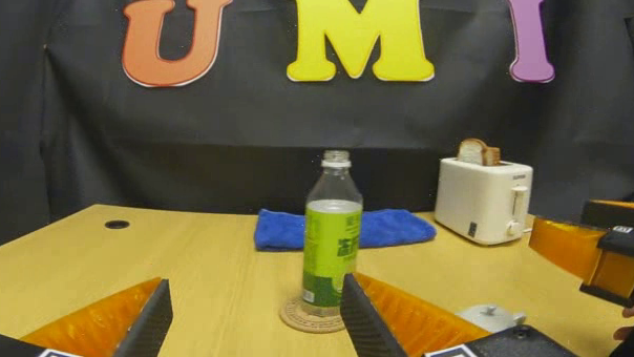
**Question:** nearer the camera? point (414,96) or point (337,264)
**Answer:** point (337,264)

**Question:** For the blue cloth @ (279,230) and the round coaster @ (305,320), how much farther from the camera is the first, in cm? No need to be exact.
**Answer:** 28

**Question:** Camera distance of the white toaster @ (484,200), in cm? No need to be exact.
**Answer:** 54

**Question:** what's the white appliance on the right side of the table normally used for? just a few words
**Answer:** toasting bread

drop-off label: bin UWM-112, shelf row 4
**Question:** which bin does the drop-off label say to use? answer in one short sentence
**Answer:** the label says to use bin UWM-112.

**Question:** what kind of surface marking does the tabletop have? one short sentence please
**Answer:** it has a light wood grain pattern.

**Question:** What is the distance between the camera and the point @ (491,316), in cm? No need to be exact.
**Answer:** 30

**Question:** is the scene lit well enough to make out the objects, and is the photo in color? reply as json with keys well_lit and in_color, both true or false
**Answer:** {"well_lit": true, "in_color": true}

